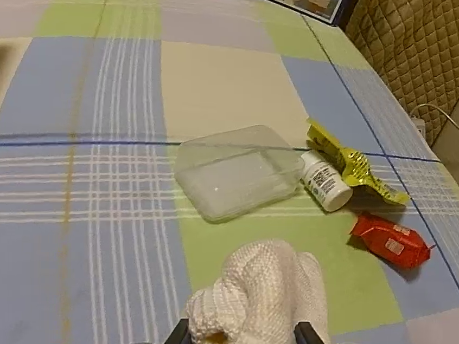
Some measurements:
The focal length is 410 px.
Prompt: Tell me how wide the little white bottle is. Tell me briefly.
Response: Close to 1.1 in.

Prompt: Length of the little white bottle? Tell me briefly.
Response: Somewhere around 2.0 in.

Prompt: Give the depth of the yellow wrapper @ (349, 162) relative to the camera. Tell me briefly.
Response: Around 12.2 in.

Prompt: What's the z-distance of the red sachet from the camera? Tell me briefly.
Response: Maybe 11.2 in.

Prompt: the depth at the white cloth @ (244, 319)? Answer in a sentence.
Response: It's 5.2 in away.

